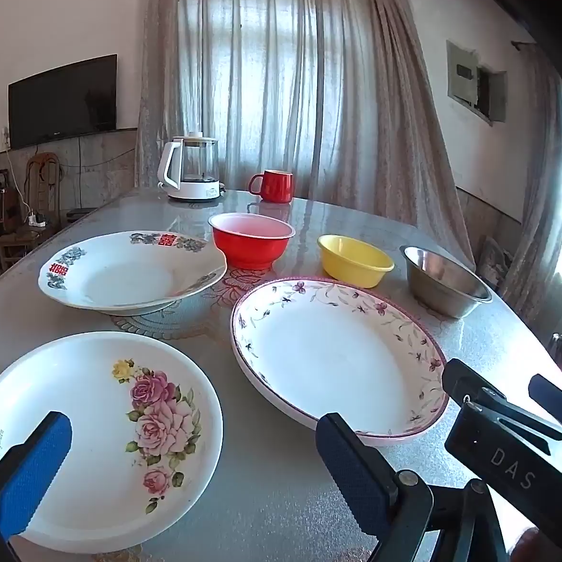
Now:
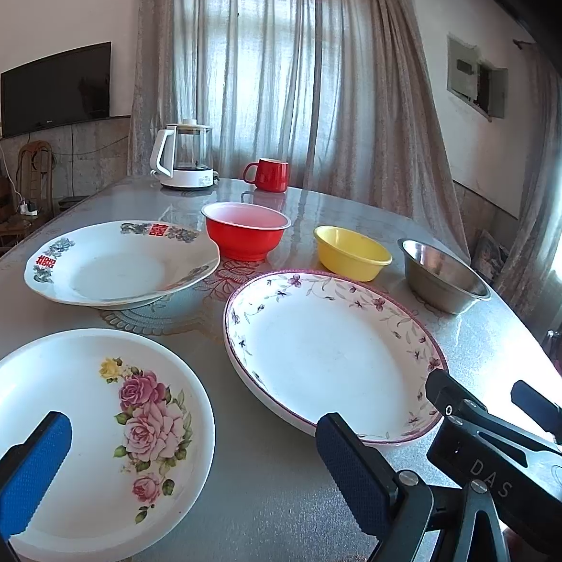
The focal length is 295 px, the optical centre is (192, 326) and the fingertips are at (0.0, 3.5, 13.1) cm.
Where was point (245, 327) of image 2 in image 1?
[252, 331]
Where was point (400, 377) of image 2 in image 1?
[401, 377]
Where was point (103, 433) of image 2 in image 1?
[113, 430]
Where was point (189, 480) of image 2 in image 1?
[197, 473]
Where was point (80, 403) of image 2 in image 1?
[92, 402]
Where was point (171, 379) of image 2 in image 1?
[181, 378]
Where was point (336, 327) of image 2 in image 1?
[339, 331]
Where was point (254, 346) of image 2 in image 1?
[260, 349]
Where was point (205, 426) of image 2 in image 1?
[213, 423]
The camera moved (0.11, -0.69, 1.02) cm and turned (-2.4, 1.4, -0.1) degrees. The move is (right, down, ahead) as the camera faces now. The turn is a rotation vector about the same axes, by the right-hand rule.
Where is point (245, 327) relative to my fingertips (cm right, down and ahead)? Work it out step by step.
Same point in image 1: (252, 331)
Lens distortion: small
Without the rotation = (252, 331) rotated by (2.4, -1.4, 0.1) degrees = (245, 319)
Parallax in y = 319 - 327 = -8 px, too small to triangulate
Depth by eye ~ 24.0 cm
Right of the camera = (x - centre x) * depth / focal length = (245 - 192) * 24.0 / 295 = 4.3 cm
Down from the camera = (y - centre y) * depth / focal length = (327 - 326) * 24.0 / 295 = 0.1 cm
Offset = (right, down, depth) - fingertips = (4.3, 0.1, 24.0) - (0.0, 3.5, 13.1) = (4.3, -3.4, 10.9) cm
Between the fingers? no
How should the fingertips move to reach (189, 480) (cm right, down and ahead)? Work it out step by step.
Same point in image 1: (197, 473)
Lens distortion: too large to triangulate
Depth by eye ~ 12.4 cm
Right of the camera ~ -0.1 cm
Down from the camera ~ 7.2 cm
Offset = (right, down, depth) - fingertips = (-0.1, 7.2, 12.4) - (0.0, 3.5, 13.1) = (-0.1, 3.7, -0.7) cm
Between the fingers? no
